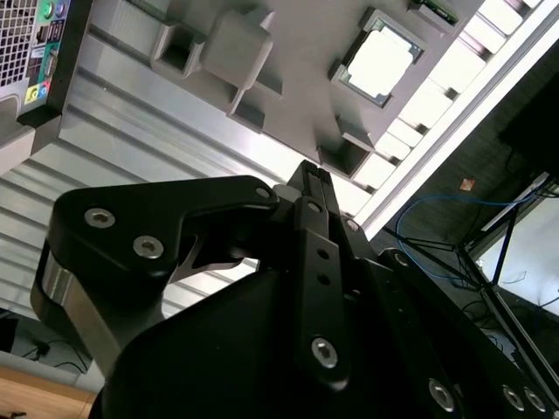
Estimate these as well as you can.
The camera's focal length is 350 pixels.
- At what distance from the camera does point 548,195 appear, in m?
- 1.077 meters
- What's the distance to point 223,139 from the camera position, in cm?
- 34.3 centimeters
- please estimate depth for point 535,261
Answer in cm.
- 132.0 centimeters
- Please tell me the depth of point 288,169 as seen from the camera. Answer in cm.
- 35.9 centimeters
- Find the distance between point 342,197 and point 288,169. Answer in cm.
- 6.8 centimeters
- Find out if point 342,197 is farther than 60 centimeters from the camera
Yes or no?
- no
